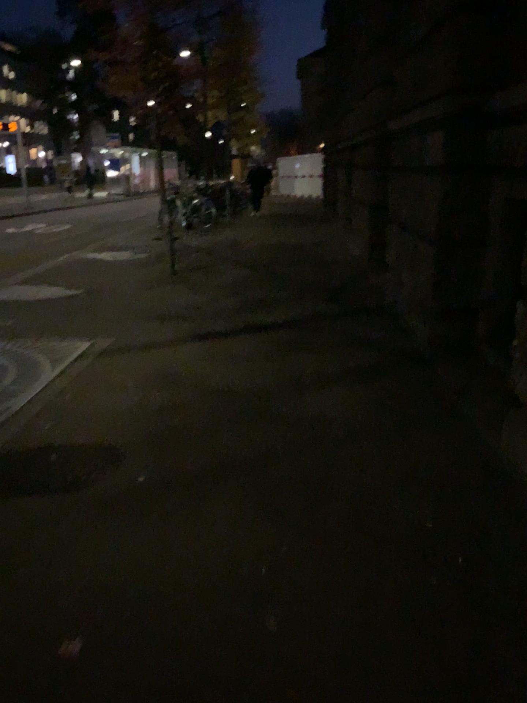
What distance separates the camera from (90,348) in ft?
15.6

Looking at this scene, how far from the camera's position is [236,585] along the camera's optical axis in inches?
77.4

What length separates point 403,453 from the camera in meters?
2.88

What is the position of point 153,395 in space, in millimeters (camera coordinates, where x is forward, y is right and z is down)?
(3674, -679, 323)

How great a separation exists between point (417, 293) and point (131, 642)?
3.44 m

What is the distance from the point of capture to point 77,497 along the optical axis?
98.7 inches

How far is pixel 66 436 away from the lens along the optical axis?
10.3ft

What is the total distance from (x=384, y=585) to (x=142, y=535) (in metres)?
0.90

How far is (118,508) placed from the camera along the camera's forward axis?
7.93 feet

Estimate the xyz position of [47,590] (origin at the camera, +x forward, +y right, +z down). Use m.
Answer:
(1.93, -0.71, 0.81)

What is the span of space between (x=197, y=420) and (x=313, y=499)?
1018 millimetres

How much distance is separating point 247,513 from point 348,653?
80cm

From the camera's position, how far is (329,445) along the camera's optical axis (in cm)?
298

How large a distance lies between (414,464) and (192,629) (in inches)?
54.8

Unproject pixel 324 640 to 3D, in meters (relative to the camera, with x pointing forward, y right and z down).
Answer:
(1.73, 0.18, 0.87)

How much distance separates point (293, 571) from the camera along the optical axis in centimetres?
203

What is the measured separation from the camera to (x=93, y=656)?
5.47 feet
